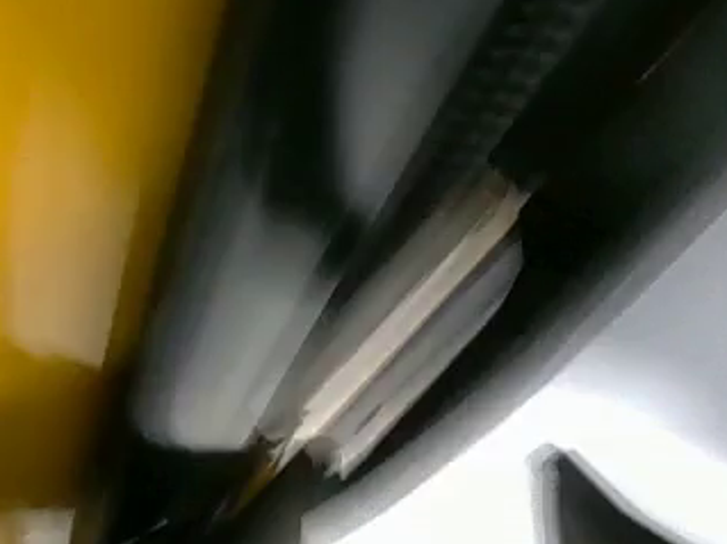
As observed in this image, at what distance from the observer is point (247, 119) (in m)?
0.087

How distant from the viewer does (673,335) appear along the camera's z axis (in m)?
0.201

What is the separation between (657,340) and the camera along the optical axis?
0.204 metres

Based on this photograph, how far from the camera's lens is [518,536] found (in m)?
0.269

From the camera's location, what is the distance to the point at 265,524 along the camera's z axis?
4.07 inches

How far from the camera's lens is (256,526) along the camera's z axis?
0.102 m

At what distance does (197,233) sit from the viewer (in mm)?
95

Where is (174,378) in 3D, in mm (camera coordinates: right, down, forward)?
(-22, 13, 108)

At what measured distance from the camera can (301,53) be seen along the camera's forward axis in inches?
3.25

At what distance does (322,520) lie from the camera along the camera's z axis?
12.5 centimetres
